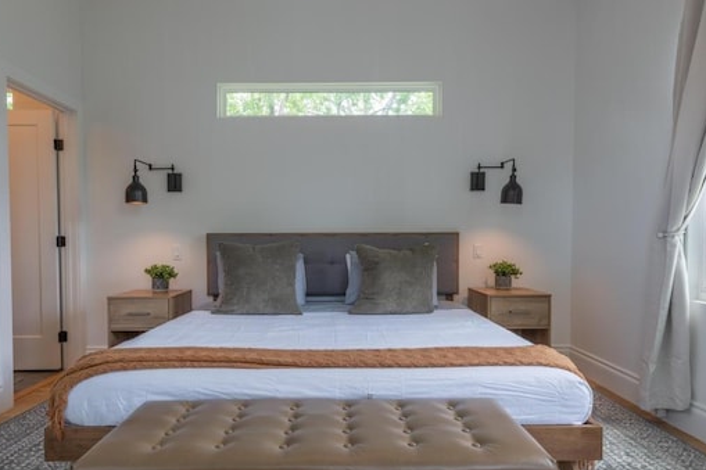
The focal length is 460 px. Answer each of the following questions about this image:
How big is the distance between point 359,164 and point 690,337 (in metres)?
2.51

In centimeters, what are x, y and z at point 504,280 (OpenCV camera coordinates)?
(121, 37, 370)

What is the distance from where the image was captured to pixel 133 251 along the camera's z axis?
3.81m

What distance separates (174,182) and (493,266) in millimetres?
2713

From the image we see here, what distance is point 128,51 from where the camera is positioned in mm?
3823

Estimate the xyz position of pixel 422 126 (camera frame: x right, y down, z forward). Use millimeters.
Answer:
(576, -904, 3889)

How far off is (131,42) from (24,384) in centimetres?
288

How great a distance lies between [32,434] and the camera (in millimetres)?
2416

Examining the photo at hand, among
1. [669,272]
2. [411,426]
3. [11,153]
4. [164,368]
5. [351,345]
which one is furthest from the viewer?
[11,153]

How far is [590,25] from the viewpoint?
148 inches

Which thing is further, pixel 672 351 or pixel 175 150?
pixel 175 150

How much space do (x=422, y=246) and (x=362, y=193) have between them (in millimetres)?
844

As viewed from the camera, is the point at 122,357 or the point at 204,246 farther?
the point at 204,246

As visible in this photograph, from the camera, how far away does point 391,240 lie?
3687 millimetres

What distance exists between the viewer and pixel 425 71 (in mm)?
3903

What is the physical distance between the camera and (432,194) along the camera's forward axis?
12.8ft

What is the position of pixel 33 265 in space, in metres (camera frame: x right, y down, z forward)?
(-2.62, 0.25, 3.62)

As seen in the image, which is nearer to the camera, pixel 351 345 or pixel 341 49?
pixel 351 345

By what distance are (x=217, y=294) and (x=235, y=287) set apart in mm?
742

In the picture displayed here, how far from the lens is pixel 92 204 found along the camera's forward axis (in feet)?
12.5

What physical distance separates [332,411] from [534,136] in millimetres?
3213

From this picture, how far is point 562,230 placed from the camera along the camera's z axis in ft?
13.0

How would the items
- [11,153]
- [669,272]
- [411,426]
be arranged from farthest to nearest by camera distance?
[11,153] > [669,272] > [411,426]
